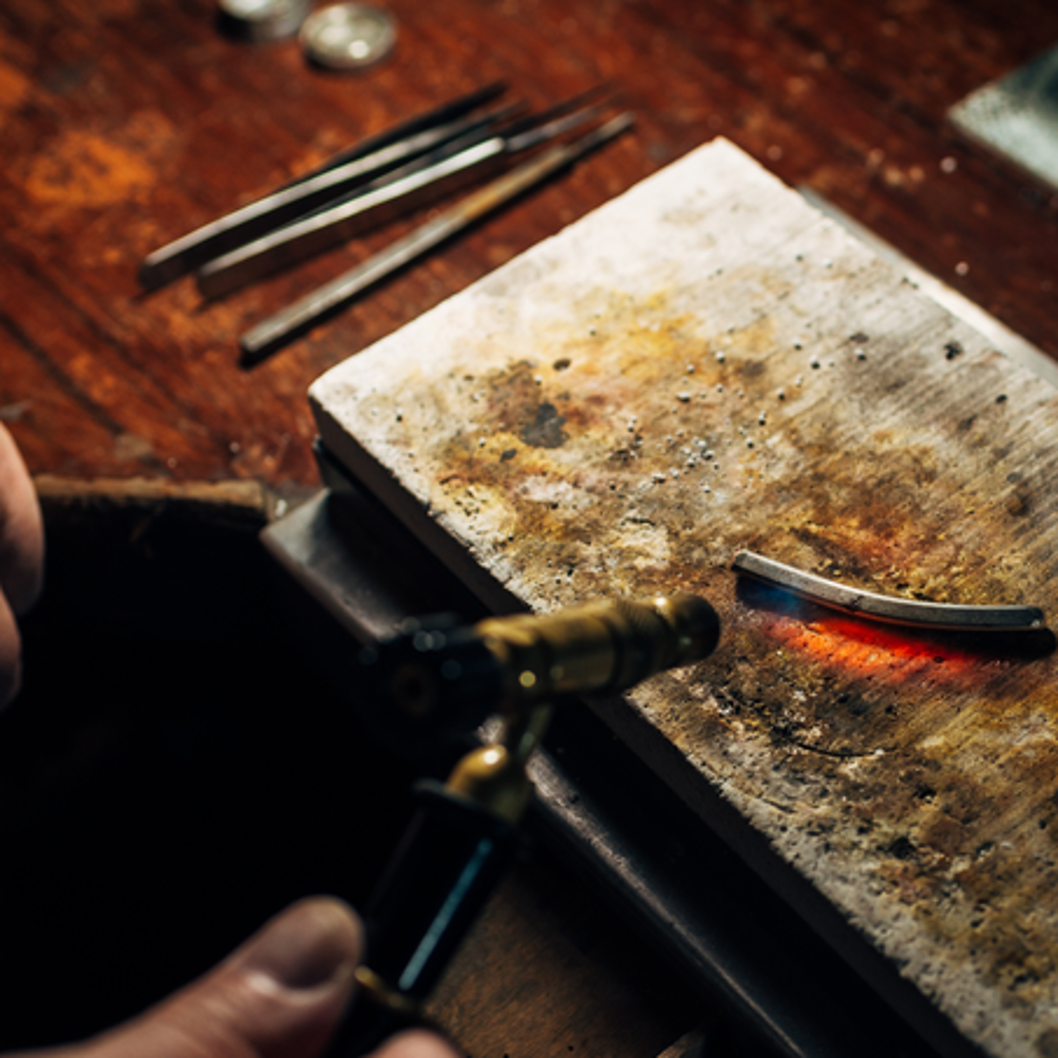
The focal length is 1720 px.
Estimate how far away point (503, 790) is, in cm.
28.3
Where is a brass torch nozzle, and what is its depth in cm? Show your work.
Position in the image: (599, 645)
Endpoints: (498, 664), (718, 624)
Span in pixels = √((718 − 498)² + (664 − 624)²) = 224 px
Actual span ≈ 3.7 cm
Depth = focal length × actual span / span in pixels = 1720 × 3.7 / 224 = 28.4 cm
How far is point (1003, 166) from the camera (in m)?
0.509
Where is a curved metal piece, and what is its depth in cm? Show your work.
Position in the image: (888, 603)
Endpoints: (732, 568), (1038, 629)
Span in pixels = √((1038 − 732)² + (629 − 568)²) = 312 px
Actual span ≈ 6.4 cm
Depth = focal length × actual span / span in pixels = 1720 × 6.4 / 312 = 35.3 cm
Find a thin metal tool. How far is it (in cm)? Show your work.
Position in the image: (372, 206)
Endpoints: (199, 286), (601, 108)
Span in pixels = √((601 − 199)² + (286 − 108)²) = 440 px
Actual span ≈ 12.6 cm
Depth = focal length × actual span / span in pixels = 1720 × 12.6 / 440 = 49.3 cm
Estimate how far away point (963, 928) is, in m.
0.325
